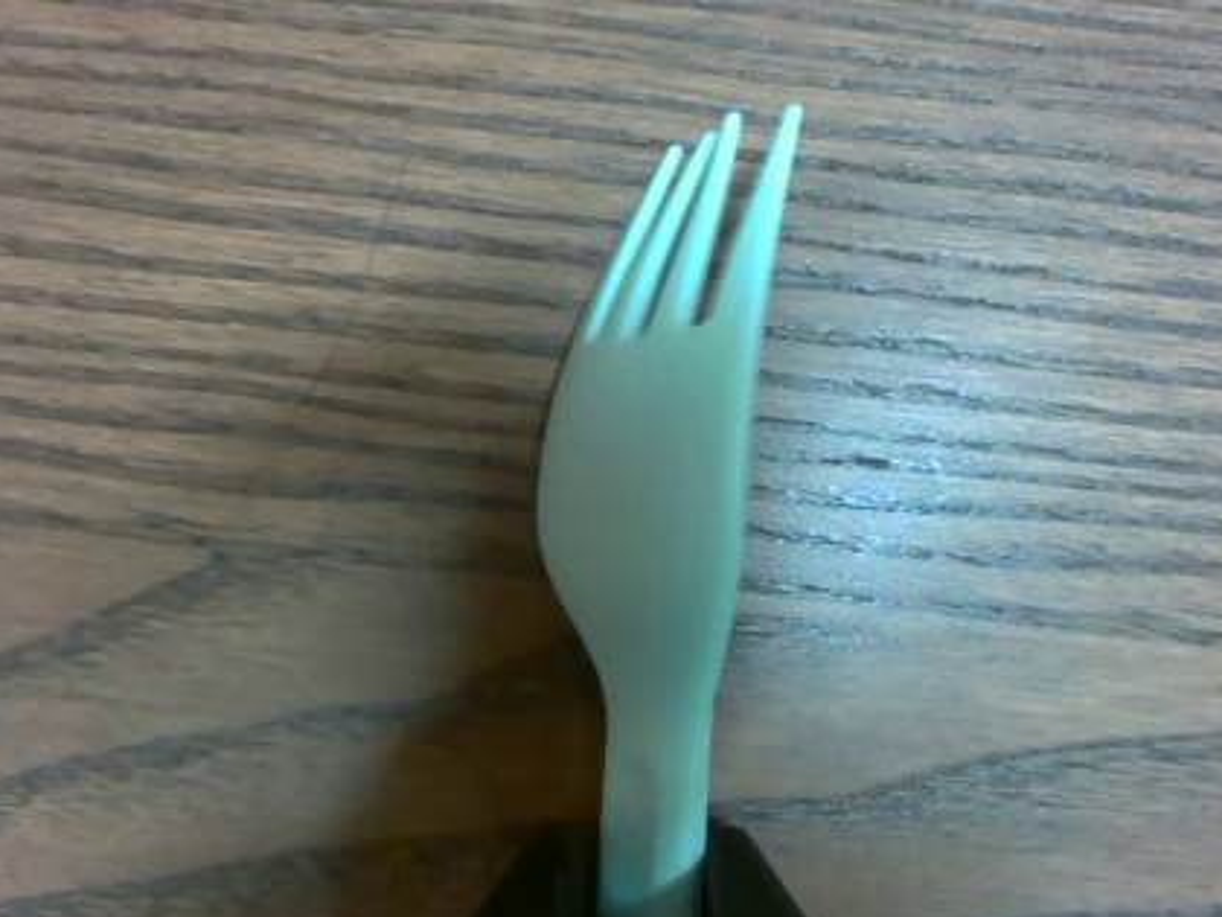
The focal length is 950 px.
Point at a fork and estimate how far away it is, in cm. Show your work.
Position in the image: (653, 403)
Endpoints: (545, 559), (738, 581)
Span in the image = sqrt((738 - 545)^2 + (581 - 559)^2) = 194 px
Physical span: about 2.0 cm
Distance = focal length * physical span / span in the image = 950 * 2.0 / 194 = 9.8 cm
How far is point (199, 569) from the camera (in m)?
0.10
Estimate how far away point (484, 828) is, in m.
0.10
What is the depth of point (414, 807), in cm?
9.9
